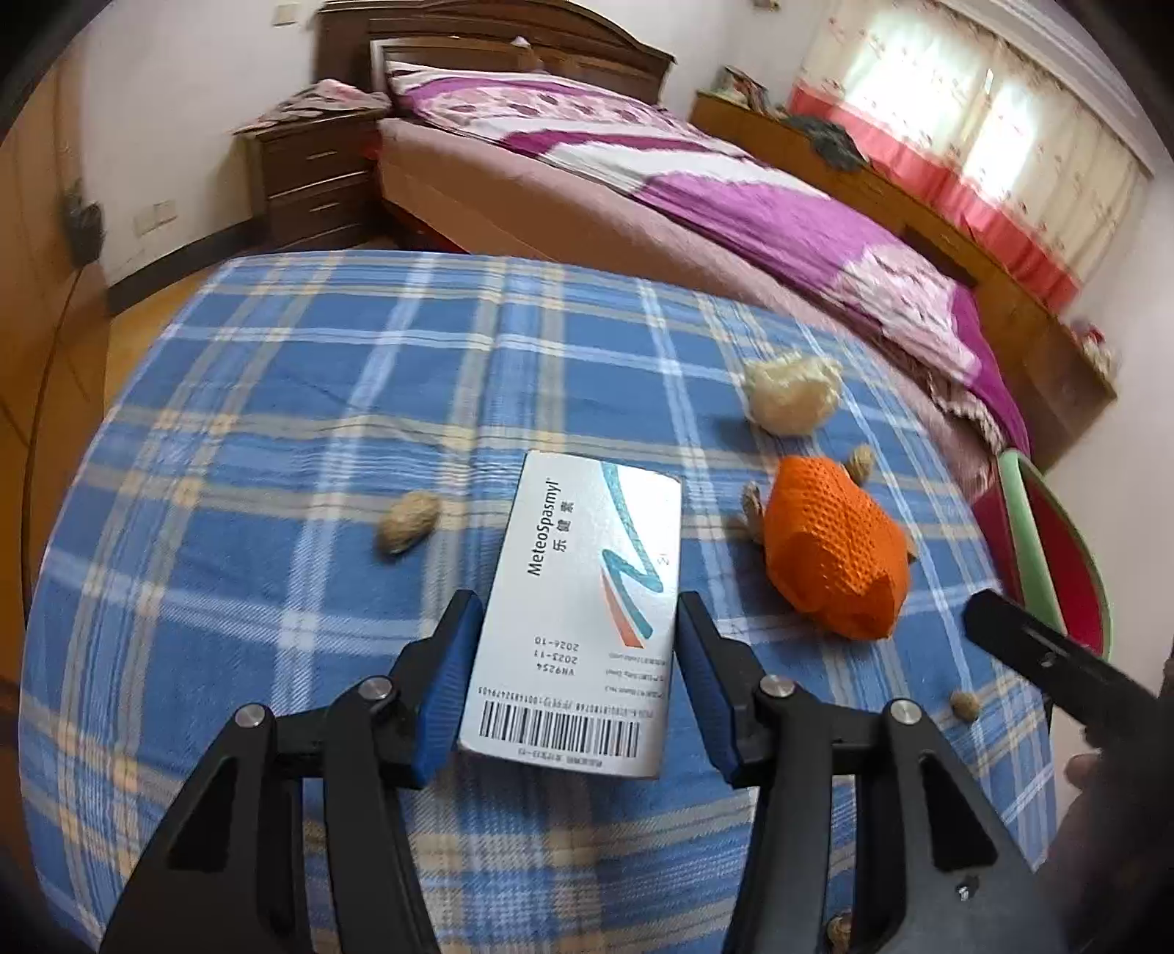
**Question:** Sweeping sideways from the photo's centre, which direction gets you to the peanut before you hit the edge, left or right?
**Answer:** left

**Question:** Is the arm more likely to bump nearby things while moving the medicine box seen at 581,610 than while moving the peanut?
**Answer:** yes

